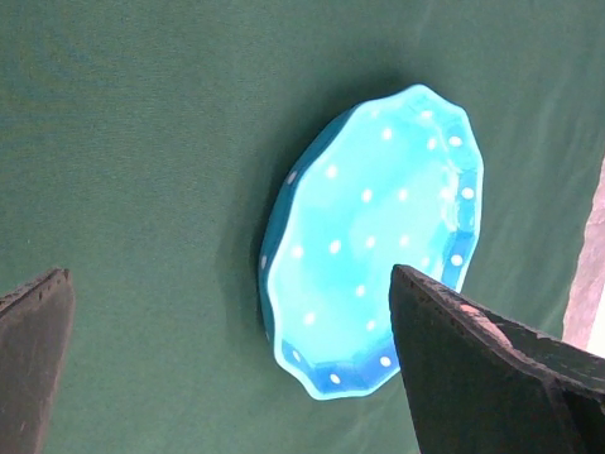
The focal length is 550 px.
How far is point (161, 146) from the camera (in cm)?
24.3
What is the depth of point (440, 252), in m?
0.39
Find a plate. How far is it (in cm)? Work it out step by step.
Position in the image: (378, 202)
Opposite edges: (277, 360), (464, 111)
Size in pixels = √((464 - 277)² + (360 - 111)²) = 311 px
True size ≈ 19.1 cm
Distance from the camera = focal length · true size / size in pixels = 550 · 19.1 / 311 = 33.8 cm
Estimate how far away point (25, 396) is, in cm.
11.6
